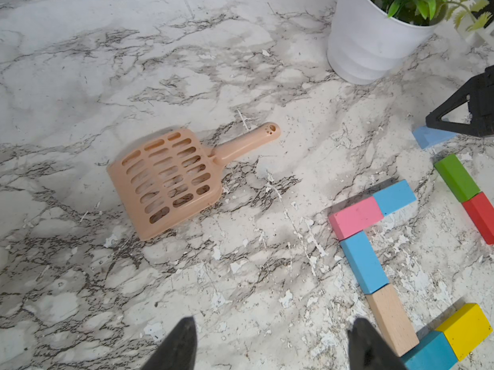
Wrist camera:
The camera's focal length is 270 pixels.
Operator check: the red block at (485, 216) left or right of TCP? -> right
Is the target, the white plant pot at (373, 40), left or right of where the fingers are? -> right
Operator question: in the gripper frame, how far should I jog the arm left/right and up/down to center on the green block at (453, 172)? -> 24.9 centimeters right, then 7.5 centimeters down
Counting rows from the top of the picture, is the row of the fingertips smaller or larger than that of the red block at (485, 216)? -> larger
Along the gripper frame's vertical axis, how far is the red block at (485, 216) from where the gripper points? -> 11.8 centimeters down
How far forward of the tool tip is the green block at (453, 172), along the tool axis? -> 27.0 centimeters
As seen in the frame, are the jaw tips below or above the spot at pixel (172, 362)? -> above
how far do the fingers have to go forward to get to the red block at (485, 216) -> 23.1 centimeters
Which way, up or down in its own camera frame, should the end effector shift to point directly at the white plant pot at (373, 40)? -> up
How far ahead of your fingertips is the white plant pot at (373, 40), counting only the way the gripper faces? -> 29.6 centimeters
